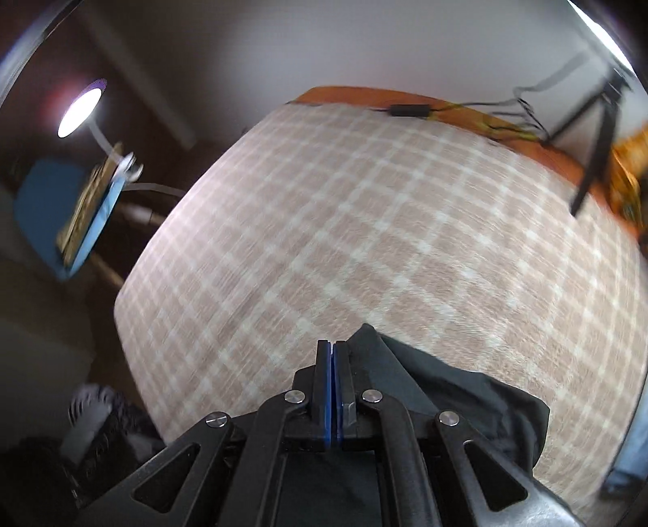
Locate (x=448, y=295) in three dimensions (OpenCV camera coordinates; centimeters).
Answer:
(9.6, 1.3, 17.9)

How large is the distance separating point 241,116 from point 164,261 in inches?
30.04

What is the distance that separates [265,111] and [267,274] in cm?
71.0

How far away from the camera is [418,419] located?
6.6 cm

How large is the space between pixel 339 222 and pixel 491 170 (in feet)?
0.598

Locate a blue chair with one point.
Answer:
(45, 195)

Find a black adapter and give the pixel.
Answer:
(409, 110)

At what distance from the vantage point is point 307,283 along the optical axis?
219mm

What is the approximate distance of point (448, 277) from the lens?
185 mm

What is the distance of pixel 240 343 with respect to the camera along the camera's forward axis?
0.698ft

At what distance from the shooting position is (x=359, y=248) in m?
0.218

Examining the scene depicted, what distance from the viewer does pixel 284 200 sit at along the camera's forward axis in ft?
0.892

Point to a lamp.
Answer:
(79, 112)

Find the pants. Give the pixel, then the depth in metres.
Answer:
[466, 397], 0.130 metres

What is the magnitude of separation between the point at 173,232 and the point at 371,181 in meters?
0.297

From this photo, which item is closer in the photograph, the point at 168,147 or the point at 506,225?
the point at 506,225

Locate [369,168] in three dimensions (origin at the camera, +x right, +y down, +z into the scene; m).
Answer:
(0.049, -0.124, 0.256)

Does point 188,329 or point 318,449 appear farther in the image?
point 188,329

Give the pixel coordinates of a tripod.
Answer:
(603, 135)

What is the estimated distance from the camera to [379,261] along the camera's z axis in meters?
0.208

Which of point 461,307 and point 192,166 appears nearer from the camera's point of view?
point 461,307

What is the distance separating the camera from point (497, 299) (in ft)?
0.544
